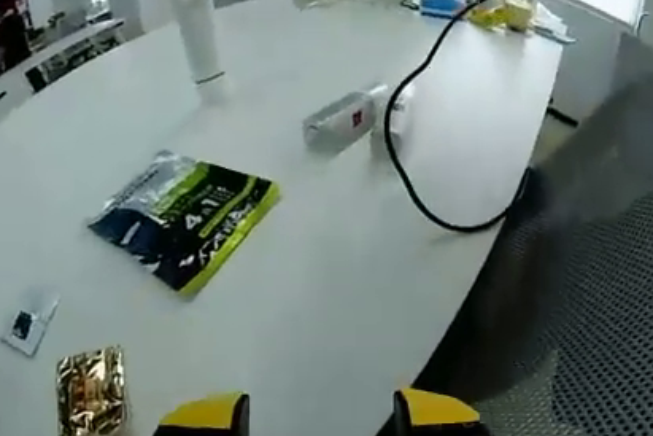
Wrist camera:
With two side-by-side cameras at this spot, which would have the smaller pixel offset between views: the white tube located at (197, 27) or the gold sachet located at (89, 393)?
Answer: the white tube
If the gold sachet located at (89, 393) had been mistakenly moved to exactly where the green-black sachet located at (188, 215) is, which way would it need to go back in the image, left or right?
Answer: left
If the frame were rotated by two half-turns, where would the green-black sachet located at (188, 215) sit relative to the small silver-white bottle located at (342, 118), right or left?
Answer: left
Does the left side of the frame lie nearer to the gold sachet located at (89, 393) than the right side does?
Answer: yes
If this image were displayed normally, would the white tube located at (197, 27) show up on the right or left half?
Answer: left
